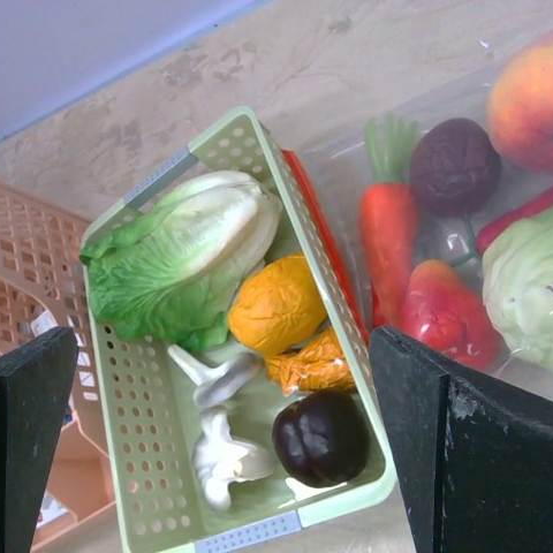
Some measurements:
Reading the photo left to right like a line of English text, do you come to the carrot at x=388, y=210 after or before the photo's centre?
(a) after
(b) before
a
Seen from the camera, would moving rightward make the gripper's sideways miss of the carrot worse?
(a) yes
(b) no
b
